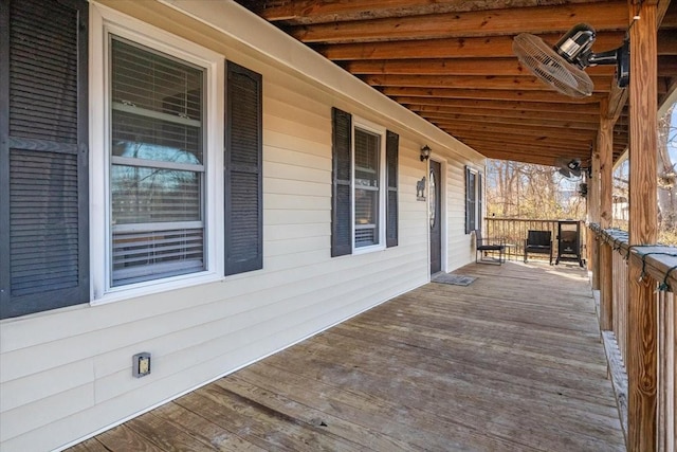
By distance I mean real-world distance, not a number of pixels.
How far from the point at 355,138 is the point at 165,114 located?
2452 millimetres

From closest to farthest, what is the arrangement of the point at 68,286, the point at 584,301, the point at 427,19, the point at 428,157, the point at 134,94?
1. the point at 68,286
2. the point at 134,94
3. the point at 427,19
4. the point at 584,301
5. the point at 428,157

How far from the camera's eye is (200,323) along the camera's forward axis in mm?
2561

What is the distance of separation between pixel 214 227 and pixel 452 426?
6.60ft

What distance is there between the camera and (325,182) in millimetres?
3783

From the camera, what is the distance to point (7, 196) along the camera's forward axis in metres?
1.66

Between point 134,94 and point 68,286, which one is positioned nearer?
point 68,286

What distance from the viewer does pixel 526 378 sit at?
2.68 metres

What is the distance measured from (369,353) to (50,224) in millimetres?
2424

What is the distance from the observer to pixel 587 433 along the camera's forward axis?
2.02m

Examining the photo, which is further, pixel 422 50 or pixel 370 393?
pixel 422 50

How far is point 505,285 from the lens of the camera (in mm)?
5984

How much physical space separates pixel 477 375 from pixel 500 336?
3.32 feet

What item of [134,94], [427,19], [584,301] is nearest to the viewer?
[134,94]

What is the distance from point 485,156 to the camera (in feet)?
30.4

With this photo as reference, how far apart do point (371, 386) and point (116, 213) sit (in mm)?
1992

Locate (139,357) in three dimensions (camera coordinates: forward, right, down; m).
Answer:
(2.19, -1.20, 0.79)

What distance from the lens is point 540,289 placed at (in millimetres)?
5691

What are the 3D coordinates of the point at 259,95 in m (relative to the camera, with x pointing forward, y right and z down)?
(2.95, -0.64, -1.06)

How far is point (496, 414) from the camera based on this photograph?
2.21m

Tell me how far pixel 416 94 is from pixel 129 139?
3129mm

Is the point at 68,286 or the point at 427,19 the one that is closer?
the point at 68,286

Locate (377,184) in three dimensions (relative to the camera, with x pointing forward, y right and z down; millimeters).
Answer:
(4742, 505, -540)
